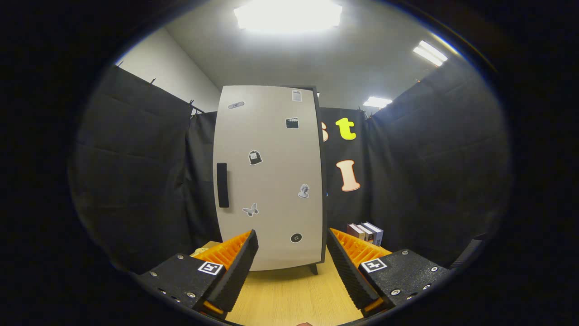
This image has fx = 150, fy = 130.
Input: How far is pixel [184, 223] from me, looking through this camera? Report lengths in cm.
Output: 83.1 cm
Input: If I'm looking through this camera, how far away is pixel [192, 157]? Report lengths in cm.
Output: 97.5 cm
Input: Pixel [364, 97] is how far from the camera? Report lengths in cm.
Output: 248.4 cm
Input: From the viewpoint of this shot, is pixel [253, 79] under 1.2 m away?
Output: No
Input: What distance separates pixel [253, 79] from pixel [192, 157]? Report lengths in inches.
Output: 83.1 in
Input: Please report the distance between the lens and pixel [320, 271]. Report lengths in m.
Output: 0.536 m
